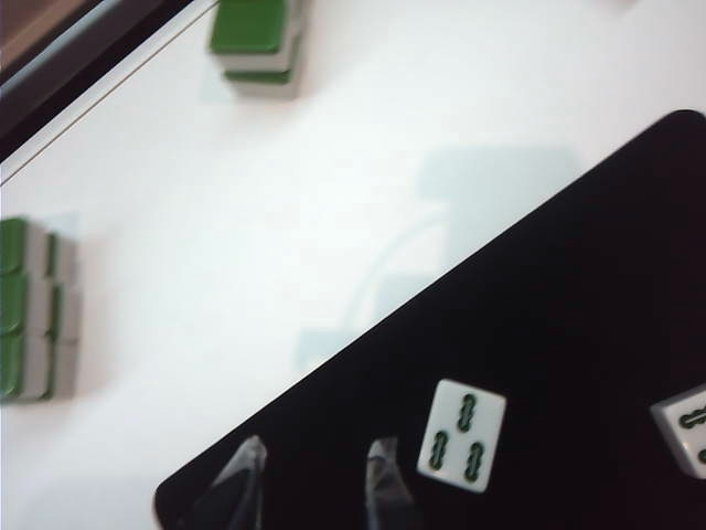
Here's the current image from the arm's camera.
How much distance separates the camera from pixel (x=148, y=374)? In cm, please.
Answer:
About 29.6 cm
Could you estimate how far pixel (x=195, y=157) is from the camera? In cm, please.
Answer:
About 32.4 cm
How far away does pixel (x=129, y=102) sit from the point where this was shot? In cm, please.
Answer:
About 34.3 cm
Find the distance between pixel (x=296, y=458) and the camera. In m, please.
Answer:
About 0.266 m
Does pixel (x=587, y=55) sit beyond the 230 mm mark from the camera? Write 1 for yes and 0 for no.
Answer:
1
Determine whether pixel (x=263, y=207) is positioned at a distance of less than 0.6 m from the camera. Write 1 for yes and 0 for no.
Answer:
1
